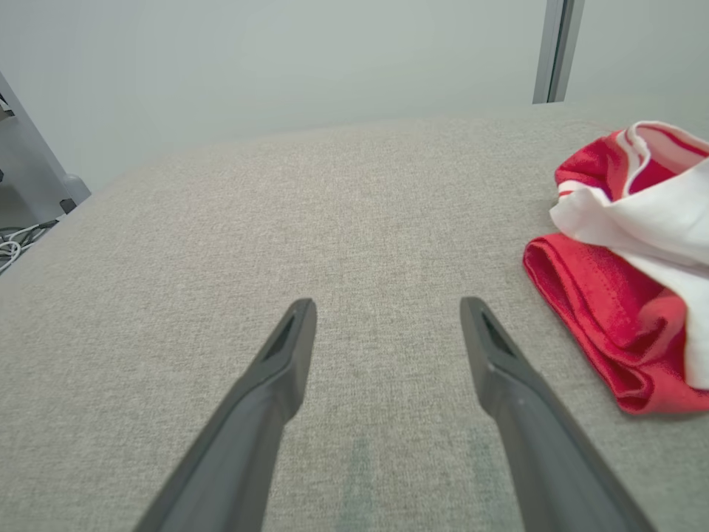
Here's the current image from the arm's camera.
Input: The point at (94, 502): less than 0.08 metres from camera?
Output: No
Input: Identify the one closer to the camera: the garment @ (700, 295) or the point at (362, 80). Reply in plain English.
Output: The garment @ (700, 295) is nearer.
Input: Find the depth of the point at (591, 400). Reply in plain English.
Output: The point at (591, 400) sits about 0.136 metres away.
